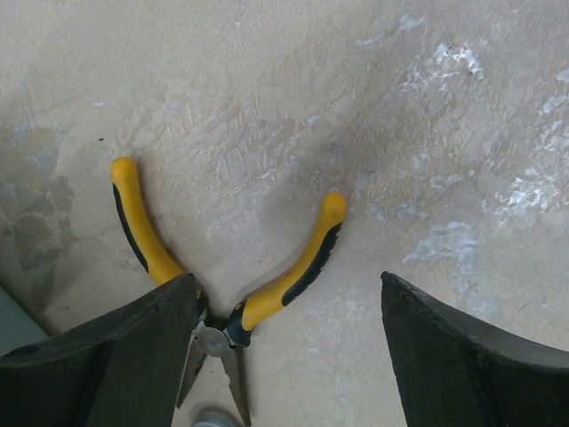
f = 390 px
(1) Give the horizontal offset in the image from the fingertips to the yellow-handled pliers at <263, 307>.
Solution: 0.012 meters to the left
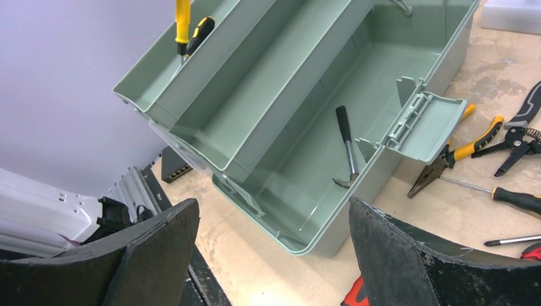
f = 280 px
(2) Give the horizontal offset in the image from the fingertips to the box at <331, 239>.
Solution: 0.072 meters to the right
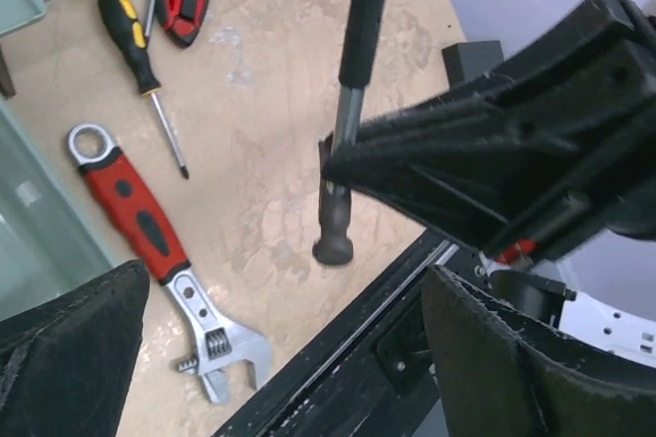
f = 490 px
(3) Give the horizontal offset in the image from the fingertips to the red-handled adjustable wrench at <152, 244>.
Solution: 0.112 meters to the left
